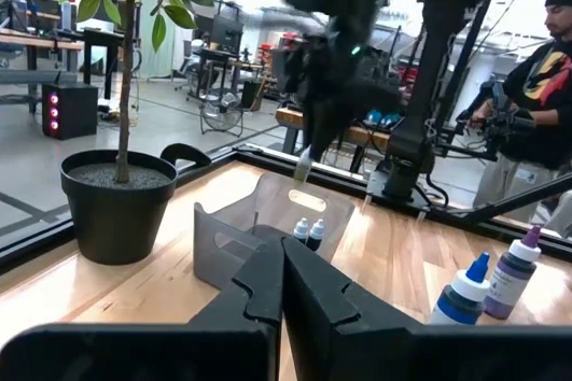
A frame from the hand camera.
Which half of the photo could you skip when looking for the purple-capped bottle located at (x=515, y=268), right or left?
left

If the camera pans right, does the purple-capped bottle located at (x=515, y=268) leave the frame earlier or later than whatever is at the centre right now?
later

